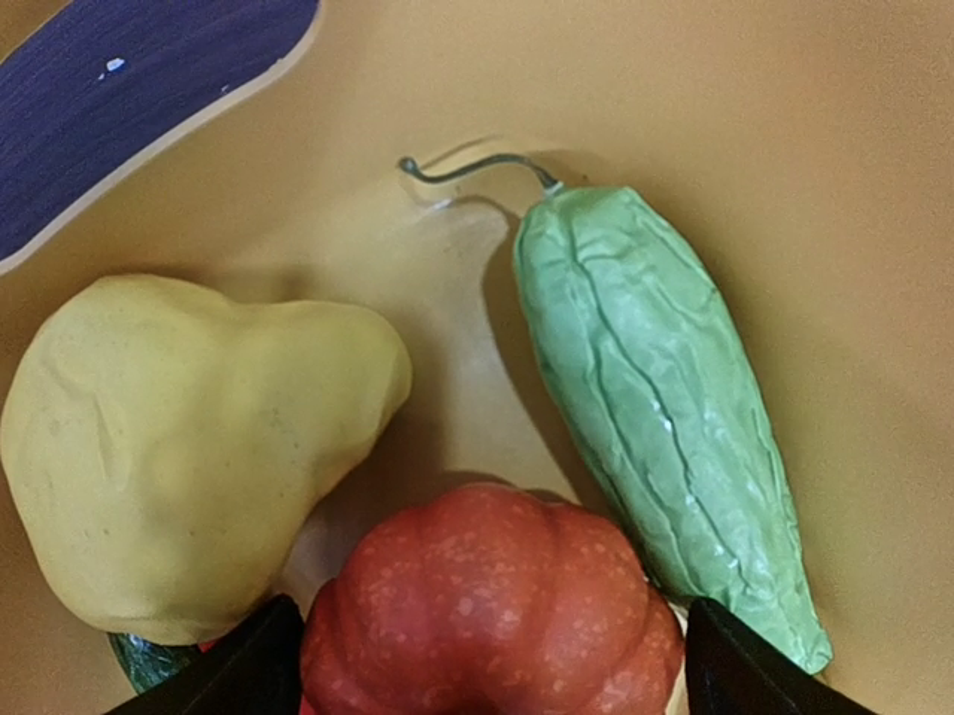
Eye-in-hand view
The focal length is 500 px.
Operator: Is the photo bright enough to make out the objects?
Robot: Yes, bright enough
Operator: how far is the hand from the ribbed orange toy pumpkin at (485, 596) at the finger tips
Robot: Roughly 34 mm
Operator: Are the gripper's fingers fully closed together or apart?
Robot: Apart, with an object between them
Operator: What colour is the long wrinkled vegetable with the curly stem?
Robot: The long wrinkled vegetable is light green.
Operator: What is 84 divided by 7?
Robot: 12
